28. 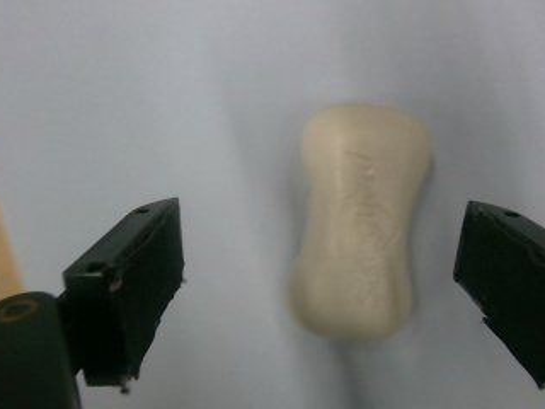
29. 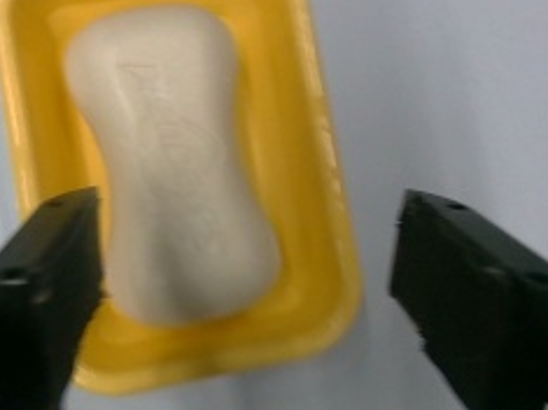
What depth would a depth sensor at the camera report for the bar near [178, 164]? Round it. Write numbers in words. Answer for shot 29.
thirteen centimetres
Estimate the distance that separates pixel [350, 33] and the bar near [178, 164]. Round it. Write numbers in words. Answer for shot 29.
ten centimetres
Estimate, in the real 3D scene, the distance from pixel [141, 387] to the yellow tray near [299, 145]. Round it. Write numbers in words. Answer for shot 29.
nine centimetres
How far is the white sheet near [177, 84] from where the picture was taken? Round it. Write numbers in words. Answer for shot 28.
seventeen centimetres
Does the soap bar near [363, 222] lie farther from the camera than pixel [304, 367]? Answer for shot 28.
nope
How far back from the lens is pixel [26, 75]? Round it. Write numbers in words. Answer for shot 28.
seventeen centimetres
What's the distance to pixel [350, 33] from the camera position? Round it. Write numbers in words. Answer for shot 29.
twenty centimetres
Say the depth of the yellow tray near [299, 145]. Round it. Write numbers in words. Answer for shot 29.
sixteen centimetres
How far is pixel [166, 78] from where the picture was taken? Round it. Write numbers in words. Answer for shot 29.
thirteen centimetres
